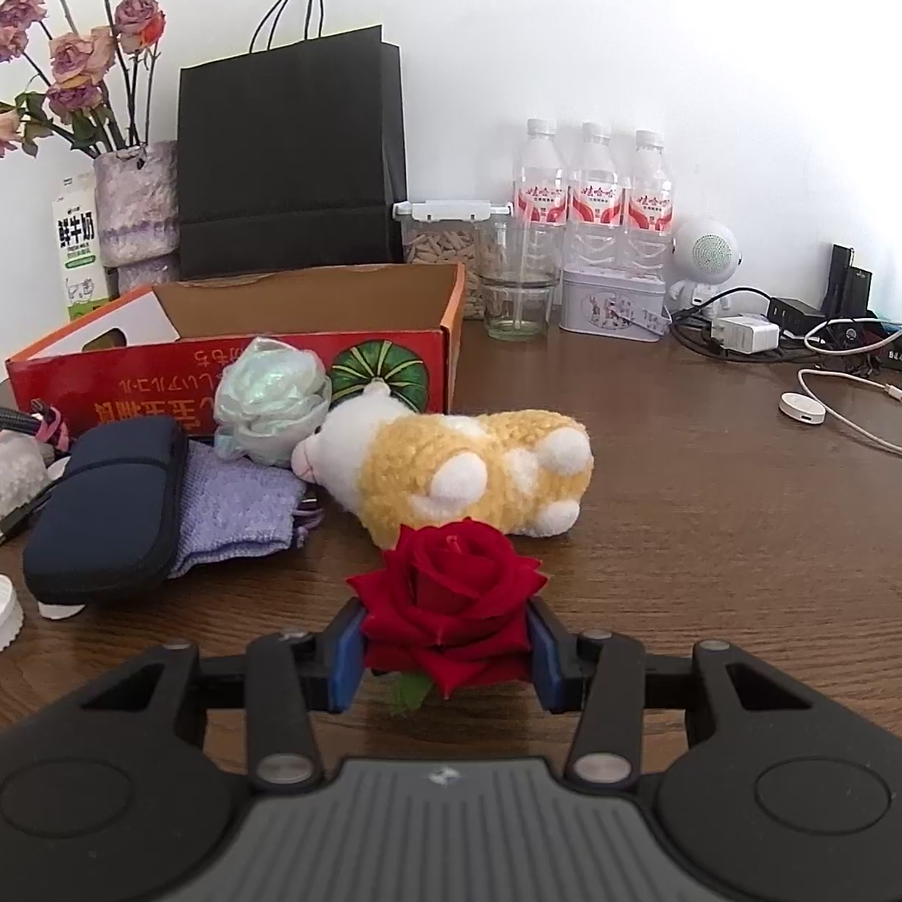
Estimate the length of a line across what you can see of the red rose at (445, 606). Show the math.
True size ≈ 4.3 cm
Endpoints: (363, 624), (541, 587)
Apparent size = √((541 - 363)² + (624 - 587)²) = 182 px
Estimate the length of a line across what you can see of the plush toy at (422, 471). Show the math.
True size ≈ 13.4 cm
Endpoints: (295, 448), (579, 500)
Apparent size = √((579 - 295)² + (500 - 448)²) = 289 px
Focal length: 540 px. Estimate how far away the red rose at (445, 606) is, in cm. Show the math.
Distance from the camera = focal length × true size / apparent size = 540 × 4.3 / 182 = 12.8 cm
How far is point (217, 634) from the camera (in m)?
0.189
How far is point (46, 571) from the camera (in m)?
0.164
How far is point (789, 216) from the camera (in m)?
0.523
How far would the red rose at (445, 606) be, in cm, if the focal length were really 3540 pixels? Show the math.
Distance from the camera = focal length × true size / apparent size = 3540 × 4.3 / 182 = 83.6 cm
